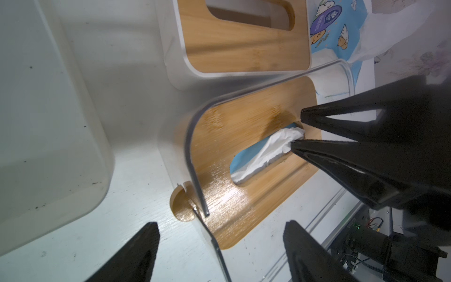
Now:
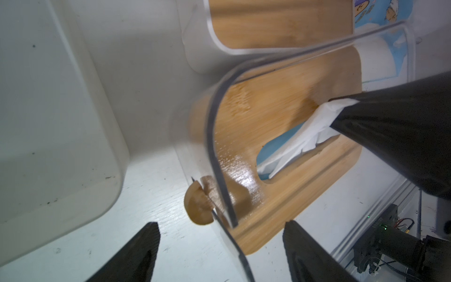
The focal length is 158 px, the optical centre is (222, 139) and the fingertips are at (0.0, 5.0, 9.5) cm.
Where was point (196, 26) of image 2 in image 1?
[175, 56]
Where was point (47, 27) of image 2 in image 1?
[44, 52]
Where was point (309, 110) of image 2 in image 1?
[274, 125]
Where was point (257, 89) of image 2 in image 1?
[228, 111]
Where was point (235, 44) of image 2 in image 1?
[209, 69]
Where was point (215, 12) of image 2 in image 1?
[190, 51]
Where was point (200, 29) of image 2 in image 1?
[179, 61]
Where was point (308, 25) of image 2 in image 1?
[270, 54]
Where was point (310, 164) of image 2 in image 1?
[277, 170]
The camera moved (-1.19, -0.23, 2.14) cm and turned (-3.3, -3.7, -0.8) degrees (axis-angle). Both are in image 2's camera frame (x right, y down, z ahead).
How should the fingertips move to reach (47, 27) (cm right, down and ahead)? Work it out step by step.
Match in image 1: (44, 52)
Lens distortion: small
With the camera's turn undone = (44, 52) rotated by (3.3, 3.7, 0.8) degrees = (62, 44)
Parallax in y = 44 - 27 = 17 px
Pixels from centre = 44 - 139 = -95 px
Depth = (focal length * move down - pixels from centre * move ahead) / parallax = (158 * (-0.23) - (-95) * 2.14) / 17 = (-36.34 - (-203.3)) / 17 = 166.96 / 17 = 9.8 cm
Right of the camera ≈ -10.9 cm
Down from the camera ≈ -6.5 cm
From the fingertips = (right, down, depth) - fingertips = (-10.9, -6.5, 9.8) - (0.0, 5.0, 9.5) = (-10.9, -11.5, 0.3) cm
Would the fingertips close on that exact spot? no
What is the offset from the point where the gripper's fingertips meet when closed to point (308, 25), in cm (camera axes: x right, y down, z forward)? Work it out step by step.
Match in image 1: (270, 54)
Lens distortion: small
With the camera's turn undone = (270, 54) rotated by (3.3, 3.7, 0.8) degrees = (285, 41)
Parallax in x = 285 - 308 = -23 px
Pixels from centre = 285 - 222 = 63 px
Depth = (focal length * move right - pixels from centre * move ahead) / parallax = (158 * (-1.19) - 63 * 2.14) / (-23) = (-188.02 - 134.82) / (-23) = -322.84 / (-23) = 14.0 cm
Right of the camera ≈ 7.6 cm
Down from the camera ≈ -9.4 cm
From the fingertips = (right, down, depth) - fingertips = (7.6, -9.4, 14.0) - (0.0, 5.0, 9.5) = (7.6, -14.4, 4.5) cm
Would the fingertips close on that exact spot? no
